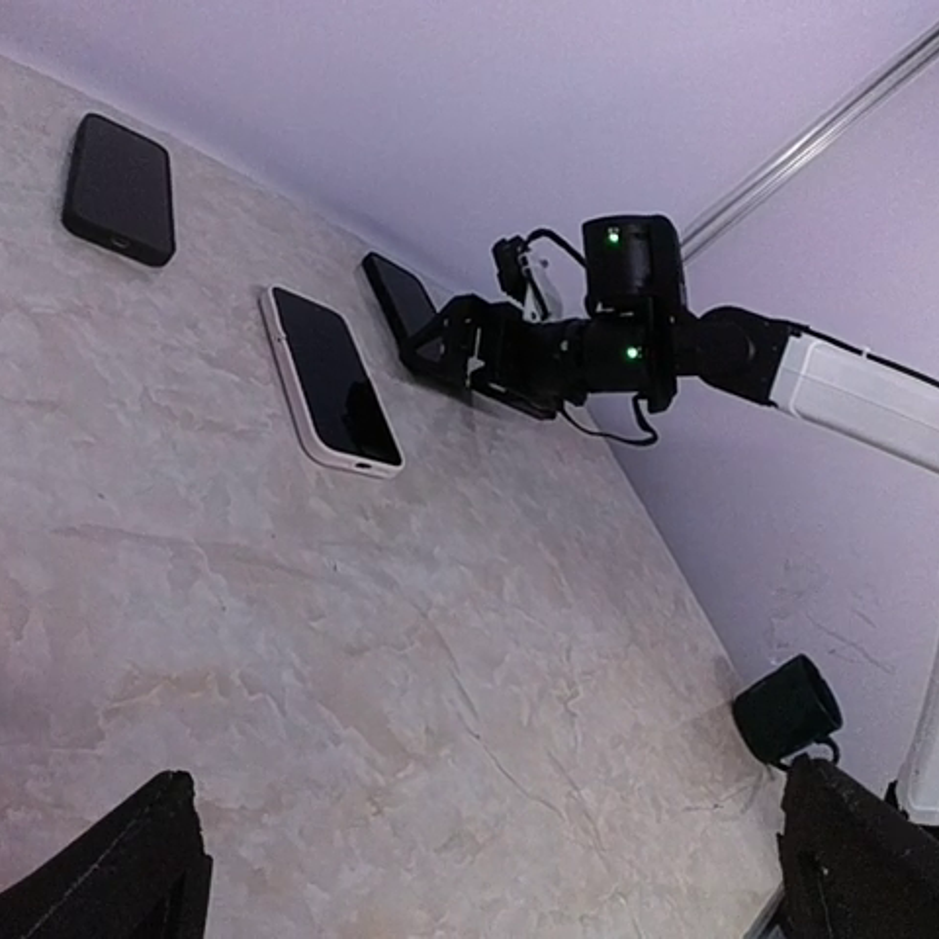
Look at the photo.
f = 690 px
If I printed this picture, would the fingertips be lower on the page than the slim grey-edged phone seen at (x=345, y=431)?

Yes.

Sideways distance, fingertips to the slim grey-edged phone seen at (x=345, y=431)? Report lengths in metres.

Looks like 0.082 m left.

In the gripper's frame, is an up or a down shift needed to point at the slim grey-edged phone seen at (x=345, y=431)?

The gripper should go down.

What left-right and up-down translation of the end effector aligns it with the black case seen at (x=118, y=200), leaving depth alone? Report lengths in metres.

Roughly 0.224 m left and 0.077 m up.

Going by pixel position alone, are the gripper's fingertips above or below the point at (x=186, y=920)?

The gripper's fingertips appear above the point at (x=186, y=920) in the frame.

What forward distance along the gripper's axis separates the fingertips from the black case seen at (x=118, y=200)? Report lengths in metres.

0.338 m along the approach axis.

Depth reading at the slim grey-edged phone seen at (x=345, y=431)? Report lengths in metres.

It's 0.405 m away.

